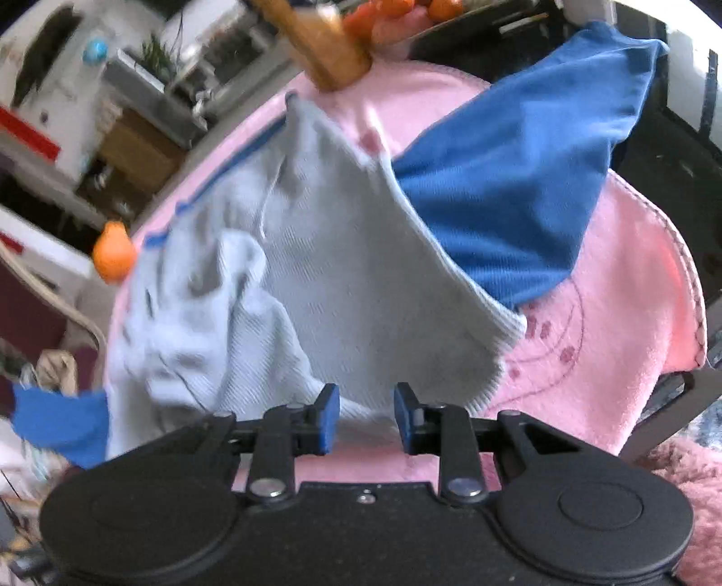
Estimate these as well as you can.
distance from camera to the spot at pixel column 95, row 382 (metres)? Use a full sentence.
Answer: The z-distance from the camera to the spot at pixel column 95, row 382 is 0.460 meters.
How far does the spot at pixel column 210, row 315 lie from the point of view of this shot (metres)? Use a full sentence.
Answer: The spot at pixel column 210, row 315 is at a depth of 0.231 meters.
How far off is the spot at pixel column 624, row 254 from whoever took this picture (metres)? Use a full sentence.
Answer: From the viewpoint of this photo, the spot at pixel column 624, row 254 is 0.153 meters away.
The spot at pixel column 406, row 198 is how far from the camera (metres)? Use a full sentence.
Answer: The camera depth at the spot at pixel column 406, row 198 is 0.215 meters.
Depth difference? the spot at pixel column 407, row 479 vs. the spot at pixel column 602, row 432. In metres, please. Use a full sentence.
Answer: In this image, the spot at pixel column 407, row 479 is behind the spot at pixel column 602, row 432 by roughly 0.043 meters.
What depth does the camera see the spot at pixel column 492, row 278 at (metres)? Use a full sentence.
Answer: From the viewpoint of this photo, the spot at pixel column 492, row 278 is 0.176 meters away.
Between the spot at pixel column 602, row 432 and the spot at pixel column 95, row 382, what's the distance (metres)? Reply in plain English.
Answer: Straight-line distance, the spot at pixel column 602, row 432 to the spot at pixel column 95, row 382: 0.704 meters.
